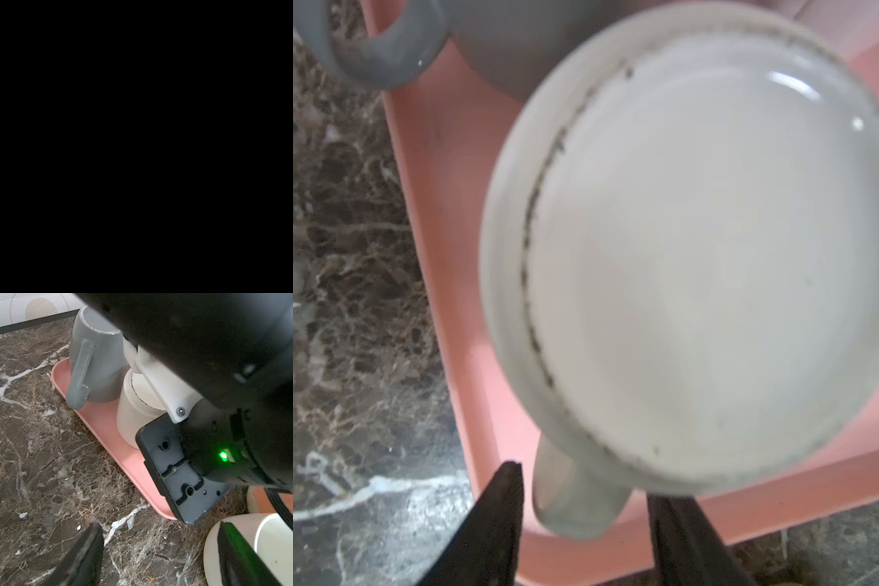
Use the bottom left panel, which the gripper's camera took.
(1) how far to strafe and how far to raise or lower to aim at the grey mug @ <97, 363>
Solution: Left by 7.3 centimeters, up by 3.5 centimeters
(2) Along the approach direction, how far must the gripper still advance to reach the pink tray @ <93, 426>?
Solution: About 18.0 centimeters
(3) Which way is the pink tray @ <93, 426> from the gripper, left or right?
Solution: Left
